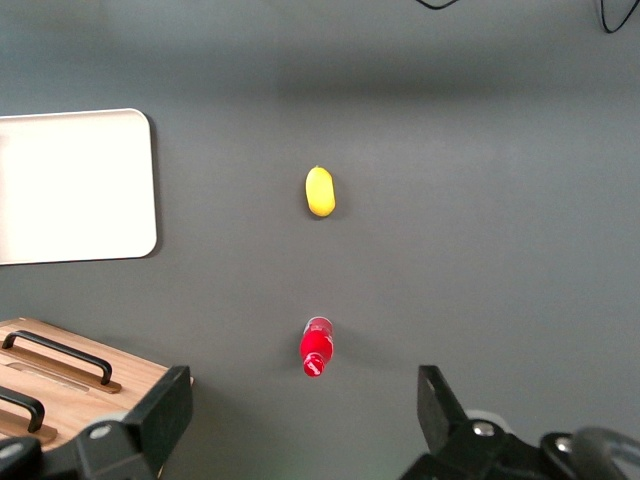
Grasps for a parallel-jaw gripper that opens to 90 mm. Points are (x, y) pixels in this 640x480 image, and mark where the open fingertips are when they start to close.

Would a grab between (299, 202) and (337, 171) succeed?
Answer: Yes

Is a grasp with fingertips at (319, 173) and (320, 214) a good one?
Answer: No

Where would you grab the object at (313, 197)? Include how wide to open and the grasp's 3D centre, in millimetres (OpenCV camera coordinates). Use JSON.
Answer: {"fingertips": [[301, 195], [338, 190]], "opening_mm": 66, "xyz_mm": [-8, -84, 682]}

